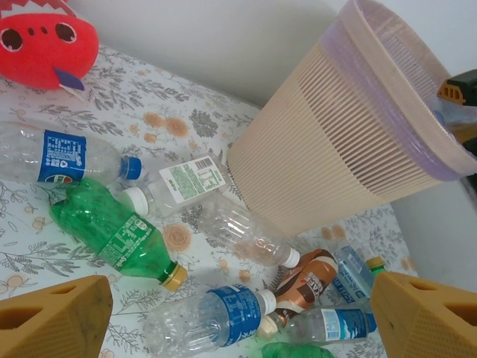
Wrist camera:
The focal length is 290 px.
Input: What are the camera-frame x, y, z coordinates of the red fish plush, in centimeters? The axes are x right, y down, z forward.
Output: (-22.0, -16.4, 33.7)
